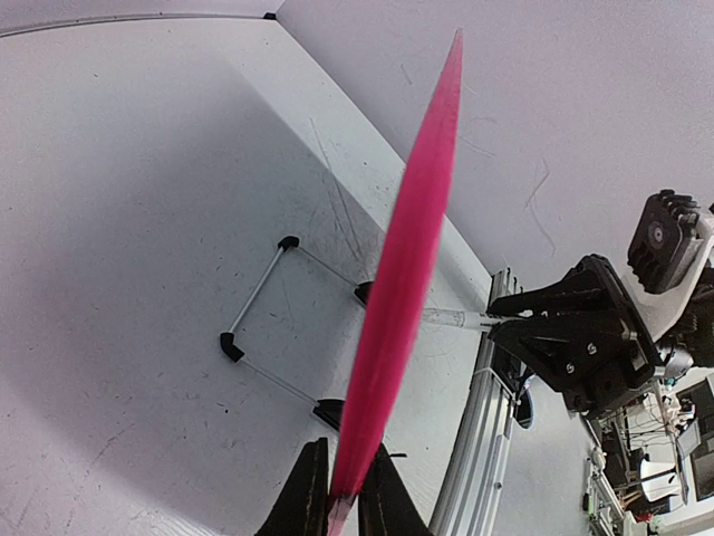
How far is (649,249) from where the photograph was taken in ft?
0.546

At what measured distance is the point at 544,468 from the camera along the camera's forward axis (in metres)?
0.547

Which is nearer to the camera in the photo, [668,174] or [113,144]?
[113,144]

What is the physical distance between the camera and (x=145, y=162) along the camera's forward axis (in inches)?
12.55

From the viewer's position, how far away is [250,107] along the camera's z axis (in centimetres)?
47.1

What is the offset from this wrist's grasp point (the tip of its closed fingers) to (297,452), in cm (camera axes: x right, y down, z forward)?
(-4.2, 10.9, 19.6)

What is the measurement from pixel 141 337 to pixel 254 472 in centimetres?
13.4

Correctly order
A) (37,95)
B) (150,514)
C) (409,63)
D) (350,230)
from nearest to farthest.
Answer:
(150,514) < (37,95) < (350,230) < (409,63)

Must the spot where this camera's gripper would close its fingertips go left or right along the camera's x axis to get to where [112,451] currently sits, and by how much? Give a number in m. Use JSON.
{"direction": "left", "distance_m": 0.155}

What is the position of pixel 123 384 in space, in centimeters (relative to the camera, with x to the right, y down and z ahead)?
(-15.6, 8.6, 22.3)

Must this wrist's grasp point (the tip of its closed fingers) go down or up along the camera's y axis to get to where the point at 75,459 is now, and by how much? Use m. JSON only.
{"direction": "down", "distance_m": 0.074}

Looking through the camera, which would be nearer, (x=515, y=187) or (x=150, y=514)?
(x=150, y=514)

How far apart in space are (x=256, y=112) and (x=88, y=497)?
1.524ft

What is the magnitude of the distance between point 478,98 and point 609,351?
579 millimetres

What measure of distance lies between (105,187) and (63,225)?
0.181 ft

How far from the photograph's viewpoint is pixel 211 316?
11.77 inches

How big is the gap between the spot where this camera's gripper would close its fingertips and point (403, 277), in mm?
74

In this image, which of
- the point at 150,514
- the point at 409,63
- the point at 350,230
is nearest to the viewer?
the point at 150,514

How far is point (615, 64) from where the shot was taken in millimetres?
490

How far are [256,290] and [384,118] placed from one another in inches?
19.84

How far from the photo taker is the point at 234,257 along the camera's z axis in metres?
0.345

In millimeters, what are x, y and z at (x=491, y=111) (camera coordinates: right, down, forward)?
(268, -278, 635)

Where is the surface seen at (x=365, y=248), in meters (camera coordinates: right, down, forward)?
(0.023, -0.016, 0.493)

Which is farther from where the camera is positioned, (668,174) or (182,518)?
(668,174)

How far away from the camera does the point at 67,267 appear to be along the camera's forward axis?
22.9 cm

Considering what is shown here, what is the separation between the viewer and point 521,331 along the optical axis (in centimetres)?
19.8

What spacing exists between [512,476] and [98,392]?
0.543m
